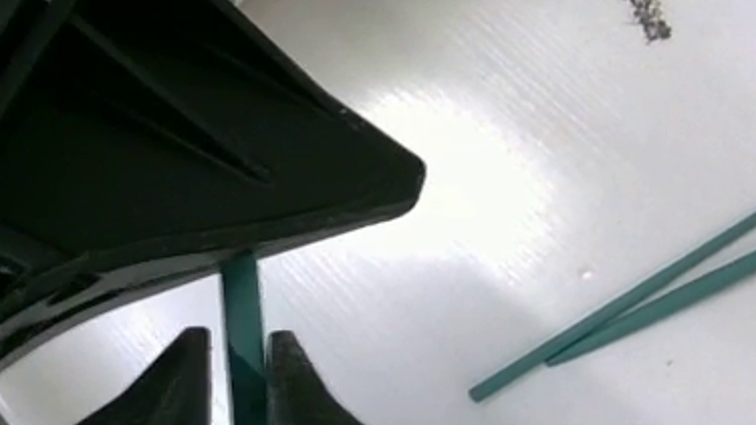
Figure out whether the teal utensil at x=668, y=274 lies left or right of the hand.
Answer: right
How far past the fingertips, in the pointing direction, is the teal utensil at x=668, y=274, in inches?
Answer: 5.1 in
